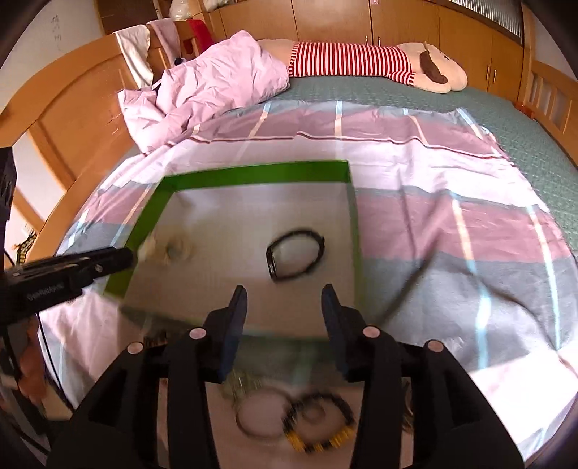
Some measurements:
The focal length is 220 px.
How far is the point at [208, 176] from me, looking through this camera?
30.1 cm
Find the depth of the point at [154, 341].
22.1 cm
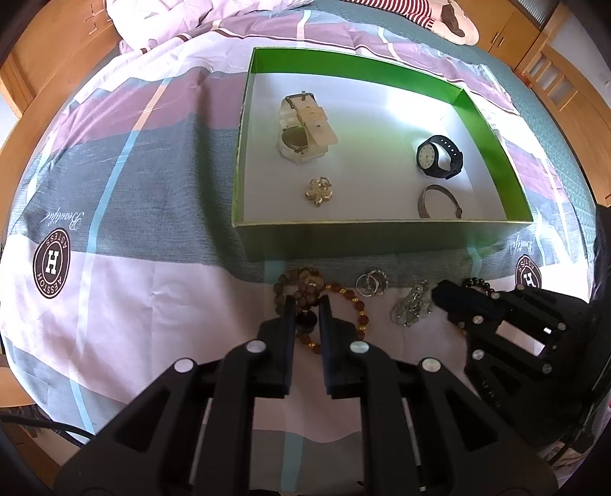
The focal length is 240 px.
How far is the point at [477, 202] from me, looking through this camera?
23.6 cm
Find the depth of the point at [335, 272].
18.7 cm
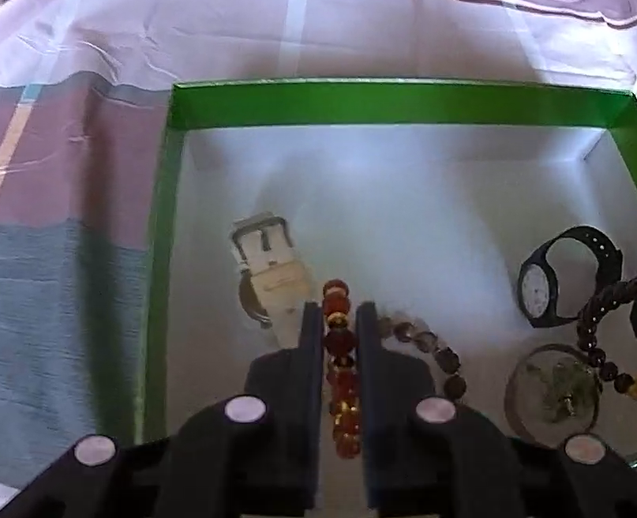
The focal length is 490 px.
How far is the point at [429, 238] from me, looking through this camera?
27.7 cm
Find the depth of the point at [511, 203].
28.9 cm
